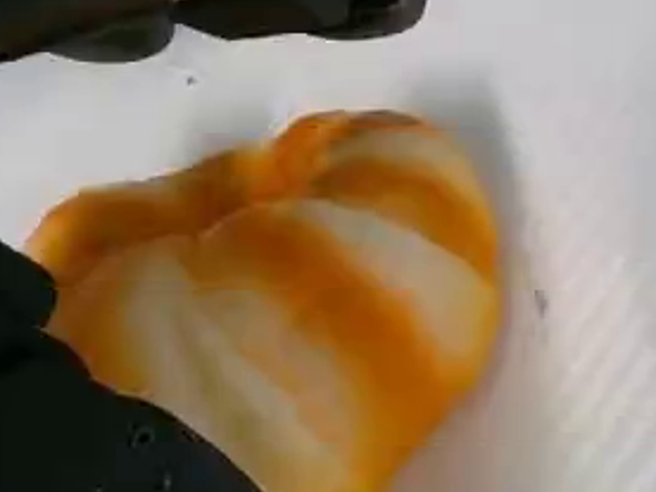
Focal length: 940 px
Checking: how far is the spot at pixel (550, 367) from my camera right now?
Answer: Somewhere near 17.2 centimetres.
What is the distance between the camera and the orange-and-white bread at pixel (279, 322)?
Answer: 14.8 centimetres.
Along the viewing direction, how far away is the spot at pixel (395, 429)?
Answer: It's about 15.4 centimetres away.
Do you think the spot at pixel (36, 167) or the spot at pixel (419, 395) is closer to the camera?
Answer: The spot at pixel (419, 395), I think.
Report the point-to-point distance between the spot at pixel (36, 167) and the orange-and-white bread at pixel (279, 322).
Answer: Around 15.6 centimetres, point to point.
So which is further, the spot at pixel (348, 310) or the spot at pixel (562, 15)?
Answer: The farther one is the spot at pixel (562, 15).
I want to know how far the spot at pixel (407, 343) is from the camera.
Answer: I'd say 15.3 centimetres.
